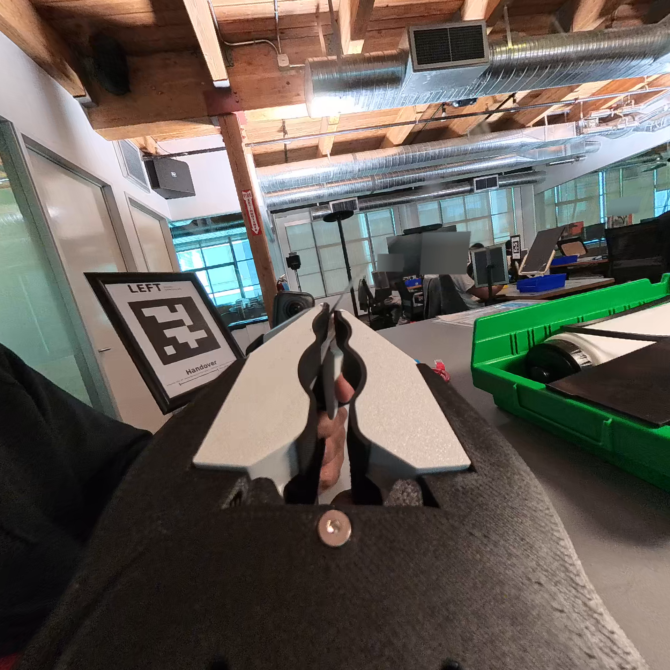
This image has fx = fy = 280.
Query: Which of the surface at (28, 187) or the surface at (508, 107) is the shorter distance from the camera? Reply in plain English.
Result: Closer: the surface at (28, 187)
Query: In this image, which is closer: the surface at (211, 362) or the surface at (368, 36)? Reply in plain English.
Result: Closer: the surface at (211, 362)
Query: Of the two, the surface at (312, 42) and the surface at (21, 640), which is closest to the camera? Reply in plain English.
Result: Should be the surface at (21, 640).
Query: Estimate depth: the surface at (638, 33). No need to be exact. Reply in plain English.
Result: It's 2.6 m away.
